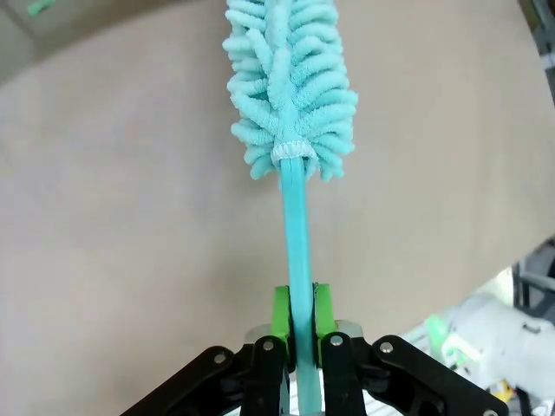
extra depth of pixel (479, 247) over pixel (301, 109):
229 mm.
deeper of pixel (208, 297) and pixel (489, 127):
Pixel (489, 127).
depth order the duster near (290, 95) vs pixel (19, 166) - farther:
Pixel (19, 166).
less depth (pixel (457, 187) vs pixel (40, 228)):
Pixel (40, 228).
Distance (pixel (301, 109), the duster near (290, 95)):
7 mm.
